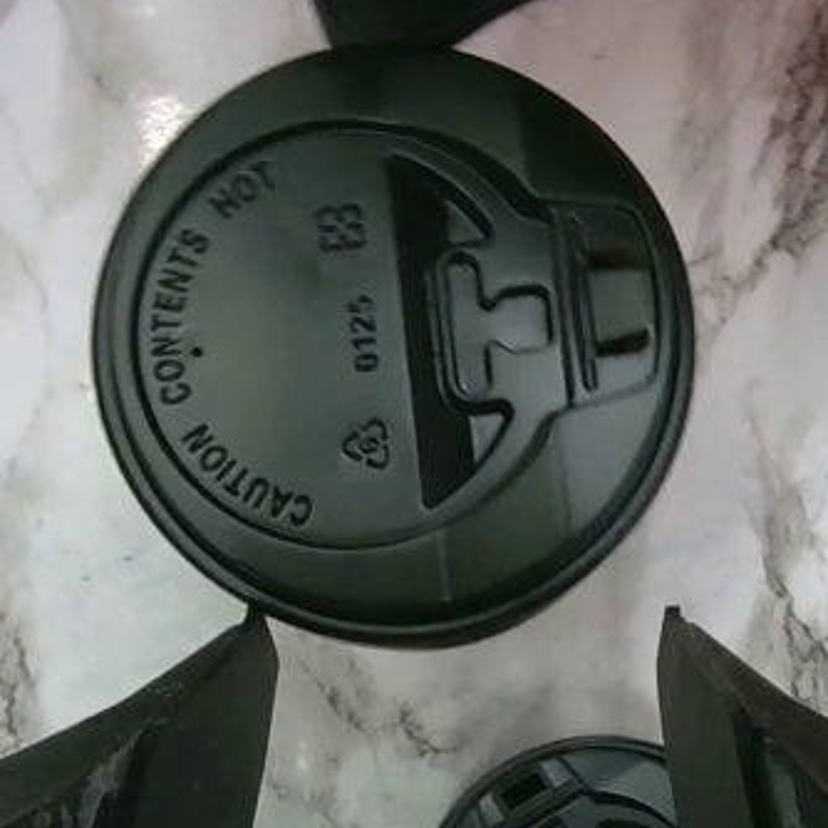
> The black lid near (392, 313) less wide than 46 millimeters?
no
